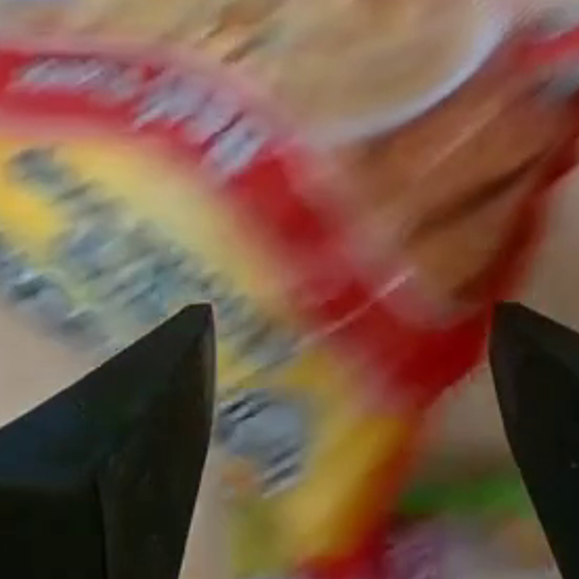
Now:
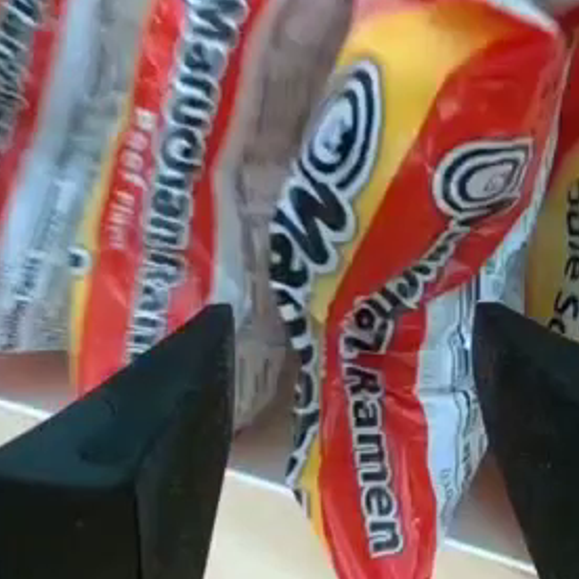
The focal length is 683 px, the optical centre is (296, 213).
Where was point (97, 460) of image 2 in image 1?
on the gripper
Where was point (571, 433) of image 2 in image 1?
on the gripper
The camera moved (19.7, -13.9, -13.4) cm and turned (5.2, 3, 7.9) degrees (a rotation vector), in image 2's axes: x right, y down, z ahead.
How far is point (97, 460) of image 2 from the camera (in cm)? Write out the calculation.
Same point in image 1: it moves with the camera, so can't triangulate
Depth by eye ≈ 5.9 cm
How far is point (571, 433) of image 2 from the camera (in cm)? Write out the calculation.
Same point in image 1: it moves with the camera, so can't triangulate
Depth by eye ≈ 7.6 cm
